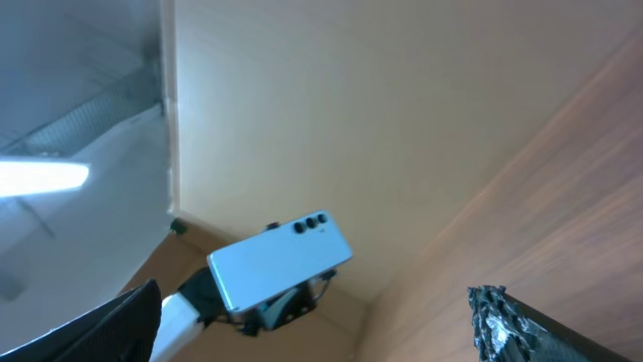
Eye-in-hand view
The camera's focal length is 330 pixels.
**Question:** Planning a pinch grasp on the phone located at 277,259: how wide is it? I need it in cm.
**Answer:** I'd estimate 6.8 centimeters.

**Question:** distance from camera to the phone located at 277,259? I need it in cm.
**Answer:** Approximately 35.0 centimeters.

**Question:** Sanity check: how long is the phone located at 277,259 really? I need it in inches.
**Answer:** Estimated 5.7 inches.

